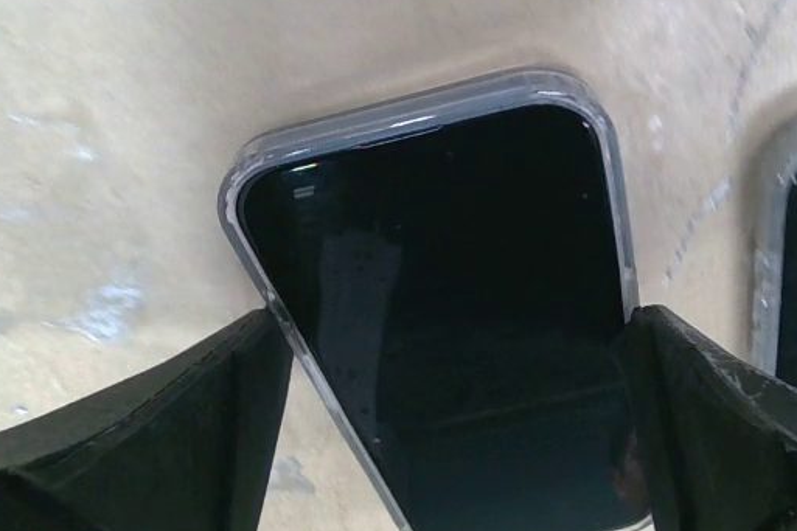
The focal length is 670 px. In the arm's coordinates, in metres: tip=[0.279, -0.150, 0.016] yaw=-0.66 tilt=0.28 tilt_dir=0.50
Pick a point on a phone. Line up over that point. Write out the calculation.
Phone: at (426, 221)
Going straight down, the gripper lands at: (462, 320)
Error right in the image: about -0.006 m
Error up in the image: about 0.028 m
Image right, in the arm's axes = (cos(yaw), sin(yaw)) = (cos(-0.66), sin(-0.66)) = (0.790, -0.613)
Image up, in the arm's axes = (-sin(yaw), cos(yaw)) = (0.613, 0.790)
Move = error right * image right + error up * image up = -0.006 * (0.790, -0.613) + 0.028 * (0.613, 0.790) = (0.012, 0.026) m
Goal = tip + move = (0.279, -0.150) + (0.012, 0.026) = (0.291, -0.124) m
Distance to move = sqrt(0.012^2 + 0.026^2) = 0.029 m
Lined up before moving (within 0.02 m)? 0.029 >= 0.02, so no
